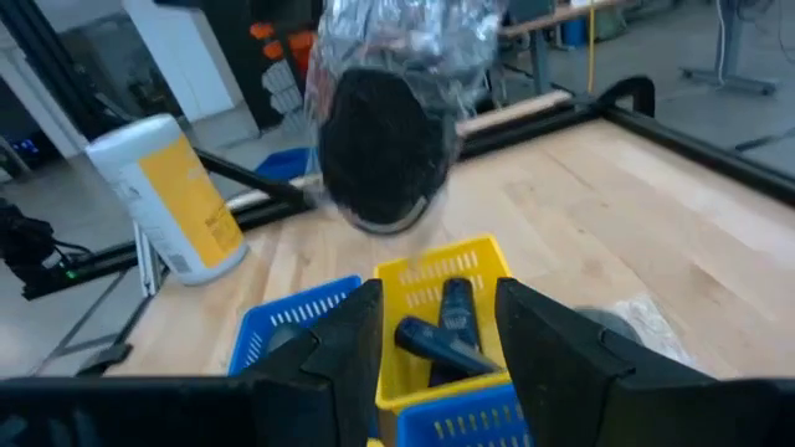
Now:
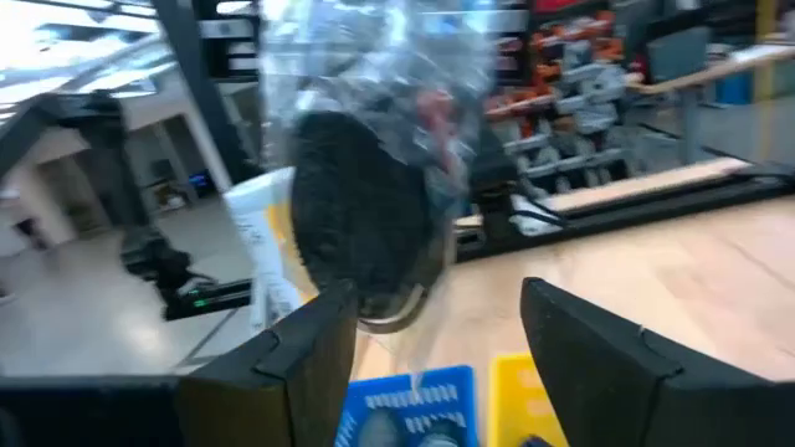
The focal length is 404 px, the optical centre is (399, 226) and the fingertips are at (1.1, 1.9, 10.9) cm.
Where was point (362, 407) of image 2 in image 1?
[267, 325]
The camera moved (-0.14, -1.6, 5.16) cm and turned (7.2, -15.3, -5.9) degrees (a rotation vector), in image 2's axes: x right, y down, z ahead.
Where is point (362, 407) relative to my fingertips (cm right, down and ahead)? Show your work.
Same point in image 1: (267, 325)
Lens distortion: small
With the camera's turn undone = (267, 325) rotated by (-7.2, 15.3, 5.9) degrees = (365, 366)
Disparity in y = 366 - 407 = -41 px
Pixels from centre = 366 - 226 = 140 px
Depth = (focal length · move down - pixels from centre · move ahead) / disparity = (404 · (-1.6) - 140 · 5.16) / (-41) = (-646.4 - 722.4) / (-41) = -1368.8 / (-41) = 33.4 cm
Right of the camera = (x - centre x) · depth / focal length = (362 - 399) · 33.4 / 404 = -3.1 cm
Down from the camera = (y - centre y) · depth / focal length = (407 - 226) · 33.4 / 404 = 15.0 cm
From the fingertips = (right, down, depth) - fingertips = (-3.1, 15.0, 33.4) - (1.1, 1.9, 10.9) = (-4.2, 13.1, 22.5) cm
Between the fingers? no
